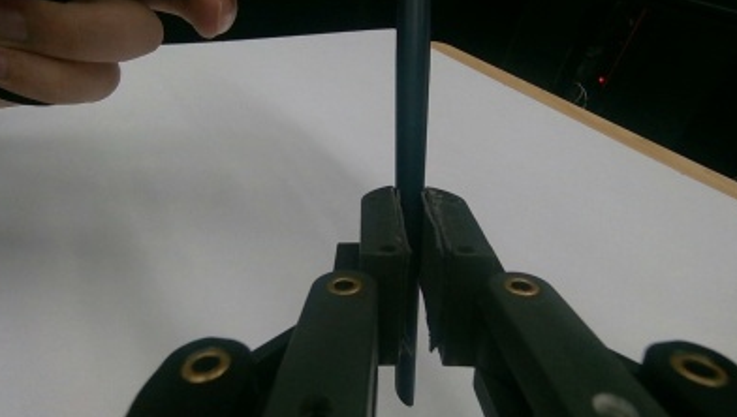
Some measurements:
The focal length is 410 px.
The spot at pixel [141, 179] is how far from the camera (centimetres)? 24.4 cm
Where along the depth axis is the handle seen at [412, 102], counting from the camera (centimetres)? 8.4 cm
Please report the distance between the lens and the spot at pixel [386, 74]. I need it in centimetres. 43.5 cm
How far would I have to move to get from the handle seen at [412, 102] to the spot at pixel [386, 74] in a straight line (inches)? 14.6 in
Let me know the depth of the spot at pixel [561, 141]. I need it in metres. 0.367 m
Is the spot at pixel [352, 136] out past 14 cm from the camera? Yes
